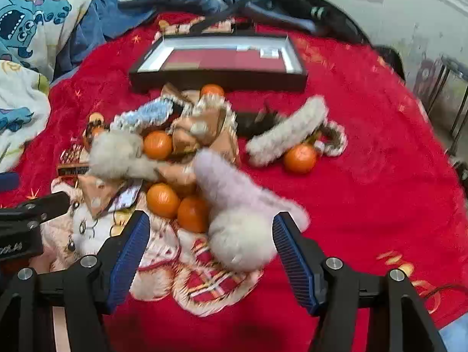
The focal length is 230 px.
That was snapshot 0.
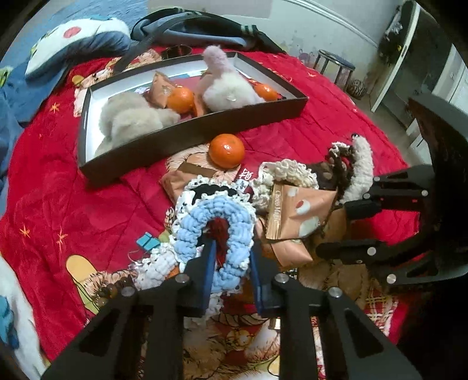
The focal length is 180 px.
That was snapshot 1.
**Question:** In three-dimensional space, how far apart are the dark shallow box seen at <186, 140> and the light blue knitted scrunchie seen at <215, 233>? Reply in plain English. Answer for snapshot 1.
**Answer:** The Euclidean distance from the dark shallow box seen at <186, 140> to the light blue knitted scrunchie seen at <215, 233> measures 10.6 cm.

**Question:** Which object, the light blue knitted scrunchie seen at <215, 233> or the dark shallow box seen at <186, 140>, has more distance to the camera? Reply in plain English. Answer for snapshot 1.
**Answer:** Between the light blue knitted scrunchie seen at <215, 233> and the dark shallow box seen at <186, 140>, the more distant from the lens is the dark shallow box.

